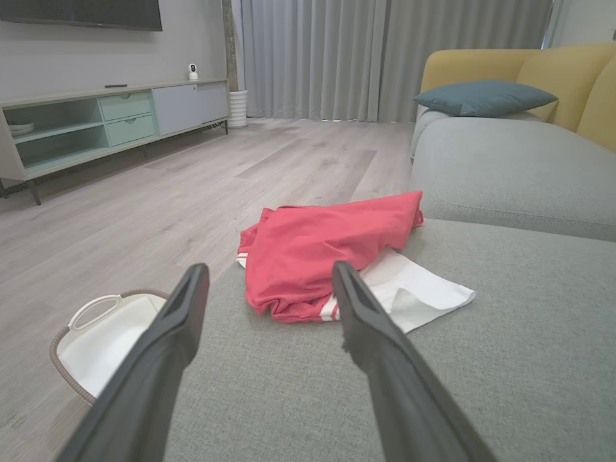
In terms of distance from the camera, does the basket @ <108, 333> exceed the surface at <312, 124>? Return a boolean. false
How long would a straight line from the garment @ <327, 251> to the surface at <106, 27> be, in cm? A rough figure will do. 256 cm
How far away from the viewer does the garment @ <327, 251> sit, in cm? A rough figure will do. 33 cm
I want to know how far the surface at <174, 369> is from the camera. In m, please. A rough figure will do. 0.07 m
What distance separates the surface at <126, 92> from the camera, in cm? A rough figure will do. 187 cm
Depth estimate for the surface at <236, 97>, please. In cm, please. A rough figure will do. 323 cm
